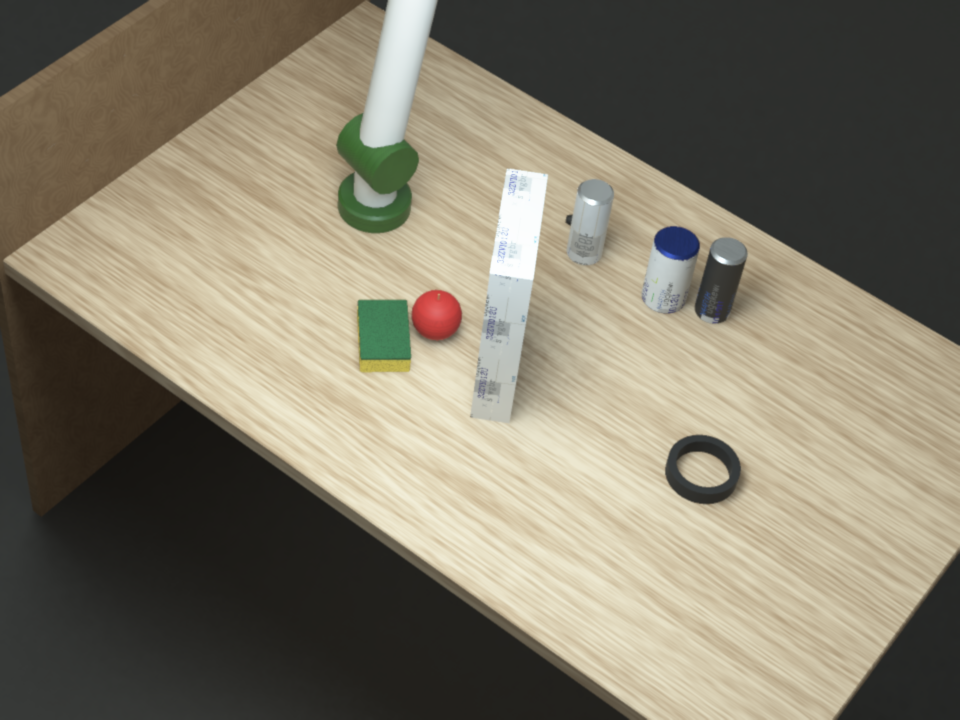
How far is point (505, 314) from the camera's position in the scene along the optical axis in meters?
2.279

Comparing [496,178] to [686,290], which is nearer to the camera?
[686,290]

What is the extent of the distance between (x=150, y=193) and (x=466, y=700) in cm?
94.8

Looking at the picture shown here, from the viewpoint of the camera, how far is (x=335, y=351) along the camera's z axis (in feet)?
8.209

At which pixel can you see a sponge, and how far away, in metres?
(383, 335), 2.485 metres

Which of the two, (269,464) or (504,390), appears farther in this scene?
(269,464)

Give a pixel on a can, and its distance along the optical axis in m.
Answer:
[720, 280], 2.523 m

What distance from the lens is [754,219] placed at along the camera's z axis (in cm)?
364.4

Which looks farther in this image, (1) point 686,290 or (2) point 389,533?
(1) point 686,290

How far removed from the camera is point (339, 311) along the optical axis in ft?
8.366

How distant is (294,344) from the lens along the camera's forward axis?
250.4 centimetres

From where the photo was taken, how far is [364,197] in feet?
8.625

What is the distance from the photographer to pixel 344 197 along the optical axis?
2.647m

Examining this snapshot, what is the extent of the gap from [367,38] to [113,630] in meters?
1.049

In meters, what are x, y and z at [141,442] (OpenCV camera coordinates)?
(-0.595, 0.145, 3.150)

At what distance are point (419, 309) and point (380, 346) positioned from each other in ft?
0.252

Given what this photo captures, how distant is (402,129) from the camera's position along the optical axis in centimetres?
254.5

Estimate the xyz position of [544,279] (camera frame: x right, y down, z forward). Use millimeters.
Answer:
(95, -118, 2625)

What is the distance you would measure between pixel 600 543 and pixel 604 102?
1.697 m
